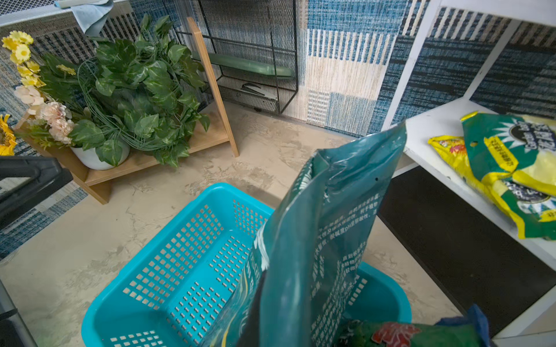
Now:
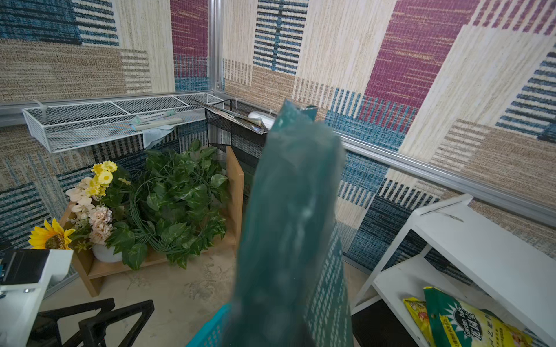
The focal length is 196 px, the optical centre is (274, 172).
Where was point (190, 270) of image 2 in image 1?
[188, 173]
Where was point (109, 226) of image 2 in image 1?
[68, 122]
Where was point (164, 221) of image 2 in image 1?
[130, 114]
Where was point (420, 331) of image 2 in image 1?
[451, 169]
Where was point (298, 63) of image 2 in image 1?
out of view
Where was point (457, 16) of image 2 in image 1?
out of view
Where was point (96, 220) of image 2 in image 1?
[49, 115]
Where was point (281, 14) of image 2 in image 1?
out of view
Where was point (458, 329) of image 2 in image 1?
[514, 144]
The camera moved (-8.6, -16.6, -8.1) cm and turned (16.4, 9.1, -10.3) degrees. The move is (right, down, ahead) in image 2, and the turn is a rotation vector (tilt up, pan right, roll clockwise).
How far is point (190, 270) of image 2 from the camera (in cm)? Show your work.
Same point in image 1: (188, 173)
Lens distortion: small, but non-square pixels can throw off triangulation
Estimated depth ≈ 57.3 cm
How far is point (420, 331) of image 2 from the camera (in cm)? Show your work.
Same point in image 1: (451, 169)
Lens distortion: small, but non-square pixels can throw off triangulation
Estimated depth ≈ 37.5 cm
